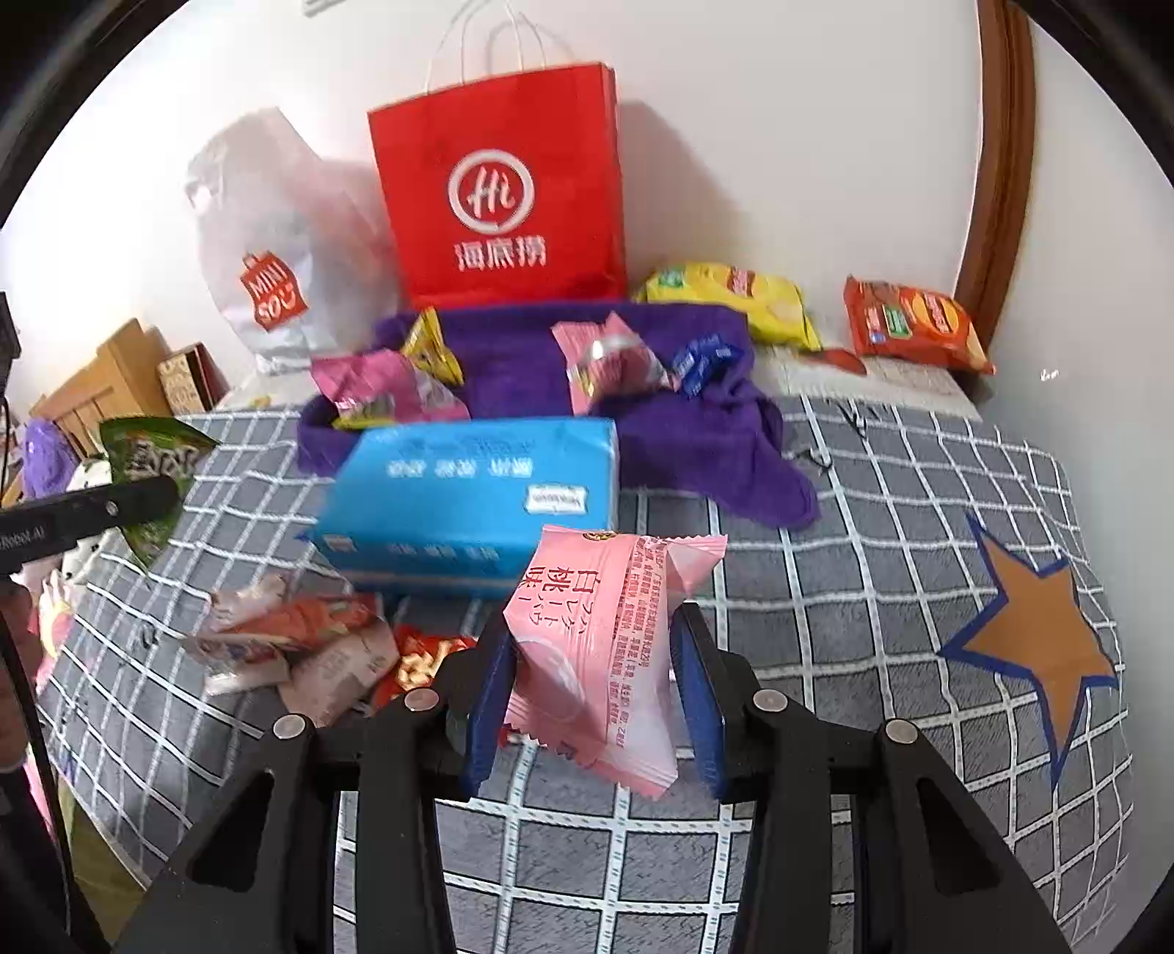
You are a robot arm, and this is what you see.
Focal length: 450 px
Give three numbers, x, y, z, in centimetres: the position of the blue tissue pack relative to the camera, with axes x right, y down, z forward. [-7.7, 0.4, 20.2]
